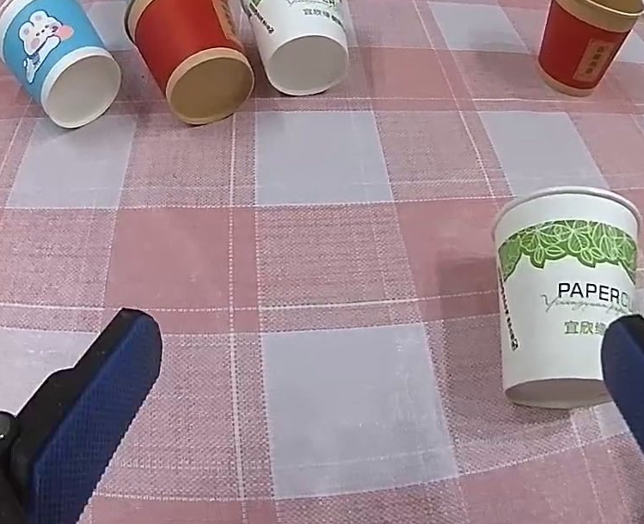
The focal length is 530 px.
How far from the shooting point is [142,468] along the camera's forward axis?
20.5 centimetres

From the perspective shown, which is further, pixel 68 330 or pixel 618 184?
pixel 618 184

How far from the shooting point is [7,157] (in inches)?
11.42

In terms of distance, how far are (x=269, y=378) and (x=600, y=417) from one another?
6.20 inches

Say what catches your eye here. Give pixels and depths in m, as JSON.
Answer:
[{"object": "pink checked tablecloth", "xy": [323, 243], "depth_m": 0.275}, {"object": "red cup", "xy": [588, 25], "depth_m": 0.307}]

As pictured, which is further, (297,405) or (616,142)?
(616,142)

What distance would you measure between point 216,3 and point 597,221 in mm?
252

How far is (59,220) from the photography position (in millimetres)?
269

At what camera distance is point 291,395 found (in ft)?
0.752

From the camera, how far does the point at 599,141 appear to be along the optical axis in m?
0.335

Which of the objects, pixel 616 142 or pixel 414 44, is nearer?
pixel 616 142

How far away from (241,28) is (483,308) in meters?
0.269

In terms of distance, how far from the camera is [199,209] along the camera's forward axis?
281mm

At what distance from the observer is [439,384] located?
23.5 cm

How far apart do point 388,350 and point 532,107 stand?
222mm

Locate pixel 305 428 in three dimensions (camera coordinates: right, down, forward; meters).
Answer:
(-0.008, 0.072, 0.221)

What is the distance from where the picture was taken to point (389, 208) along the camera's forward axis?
0.951 ft

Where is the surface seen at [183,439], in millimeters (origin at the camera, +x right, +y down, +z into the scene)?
(-60, 77, 214)
